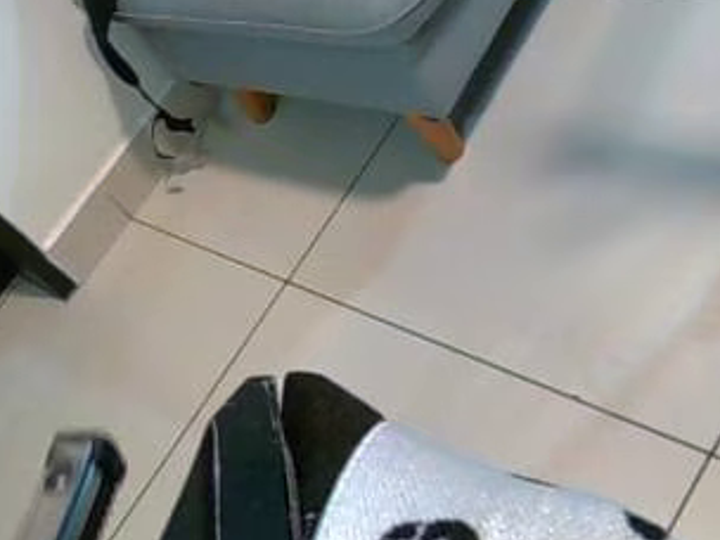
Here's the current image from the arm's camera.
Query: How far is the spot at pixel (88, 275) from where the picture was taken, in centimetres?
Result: 139.7 cm
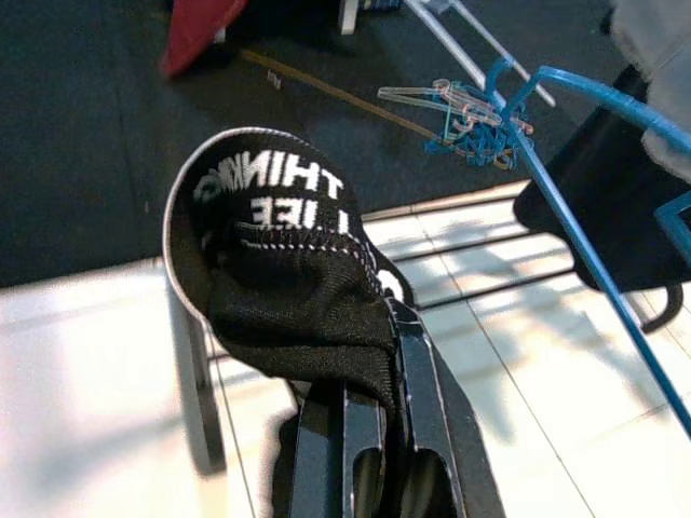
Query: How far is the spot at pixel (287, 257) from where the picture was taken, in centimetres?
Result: 8.7 cm
